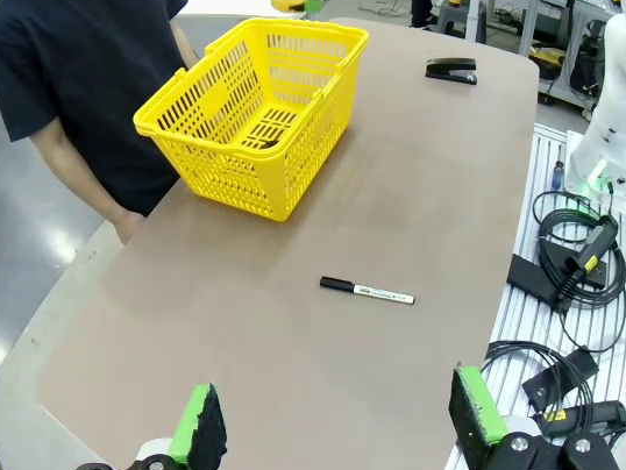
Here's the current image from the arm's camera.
farther from camera (pixel (472,205) vs pixel (569,102)) = pixel (569,102)
distance from camera to pixel (28,367) = 149.4 cm
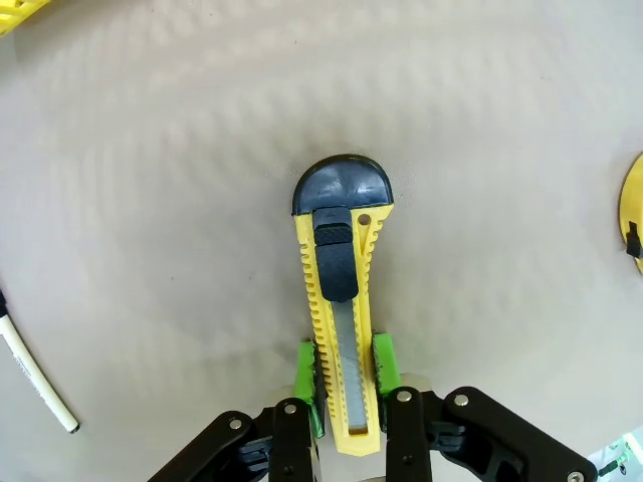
distance from camera to pixel (344,201) = 12.3 cm
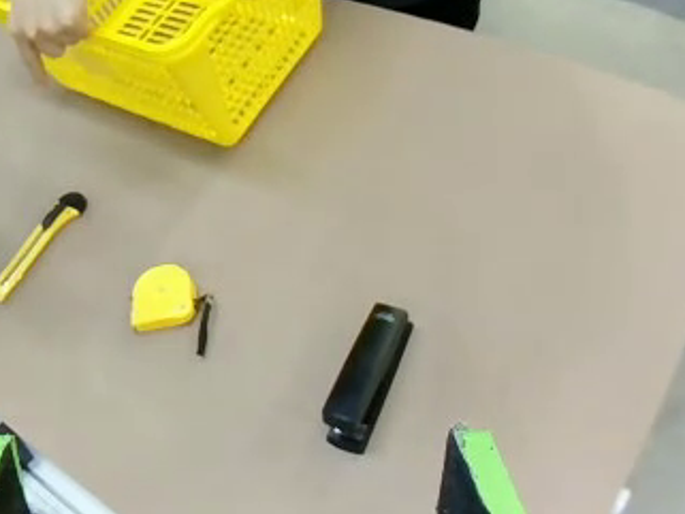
distance from camera to pixel (498,199) = 70.3 cm
